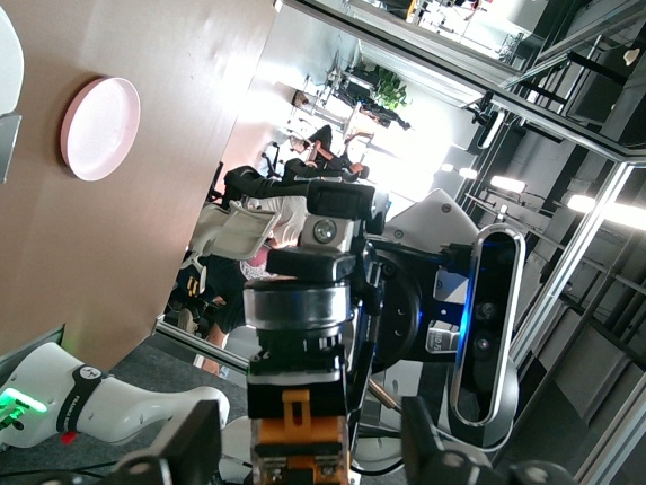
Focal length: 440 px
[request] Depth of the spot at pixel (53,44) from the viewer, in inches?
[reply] 23.9 inches
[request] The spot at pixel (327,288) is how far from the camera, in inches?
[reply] 6.1 inches
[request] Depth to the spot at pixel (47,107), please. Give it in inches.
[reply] 25.5 inches
